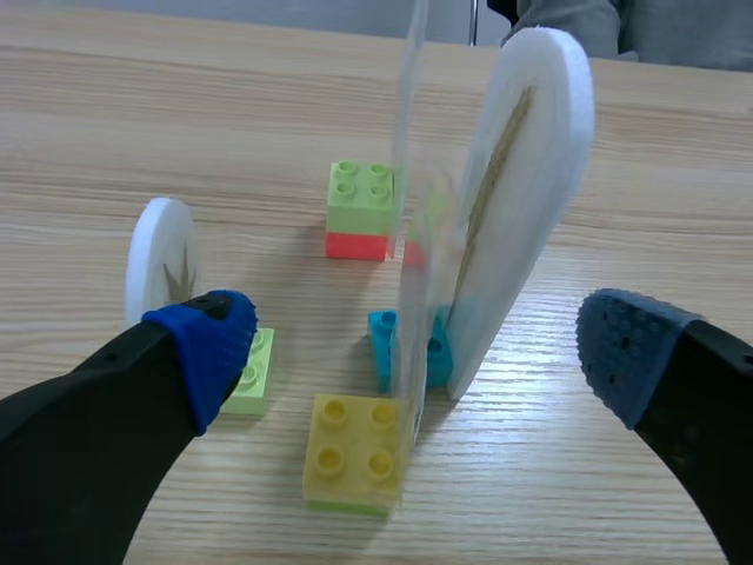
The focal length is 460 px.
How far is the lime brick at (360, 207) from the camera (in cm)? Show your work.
True size ≈ 3.5 cm
Edge pixels: (358, 234), (364, 164)
Size in the image = √((364 - 358)² + (234 - 164)²) = 70 px
Depth = focal length · true size / size in the image = 460 · 3.5 / 70 = 23.0 cm
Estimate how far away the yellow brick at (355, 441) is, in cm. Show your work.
True size ≈ 3.7 cm
Edge pixels: (350, 503), (359, 397)
Size in the image = √((359 - 350)² + (503 - 397)²) = 106 px
Depth = focal length · true size / size in the image = 460 · 3.7 / 106 = 16.1 cm
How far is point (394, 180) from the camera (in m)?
0.233
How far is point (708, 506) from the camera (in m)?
0.081
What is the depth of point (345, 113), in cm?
33.4
